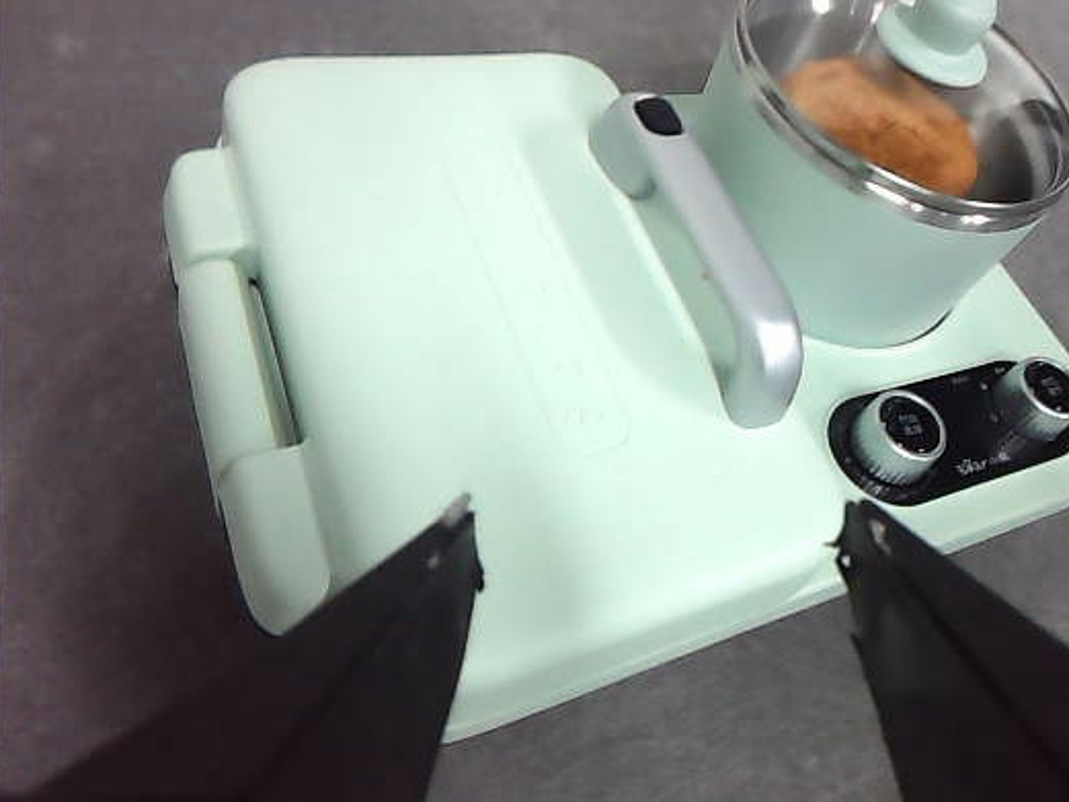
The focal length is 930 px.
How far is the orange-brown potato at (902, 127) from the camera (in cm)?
39.0
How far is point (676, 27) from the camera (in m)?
0.623
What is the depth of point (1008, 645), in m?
0.084
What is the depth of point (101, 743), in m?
0.287
